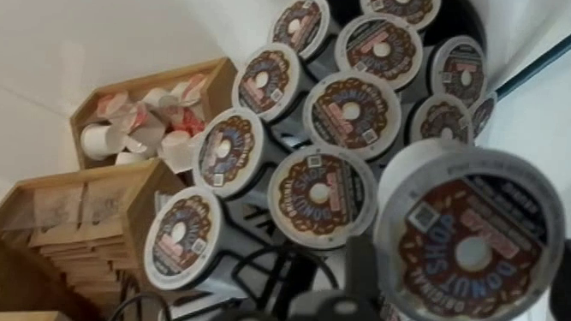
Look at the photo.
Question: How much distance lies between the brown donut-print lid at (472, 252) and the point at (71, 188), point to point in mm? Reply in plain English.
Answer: My estimate is 444 millimetres.

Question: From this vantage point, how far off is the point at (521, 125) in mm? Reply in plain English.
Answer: Close to 505 millimetres.

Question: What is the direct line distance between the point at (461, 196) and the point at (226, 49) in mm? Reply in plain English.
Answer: Just about 436 millimetres.

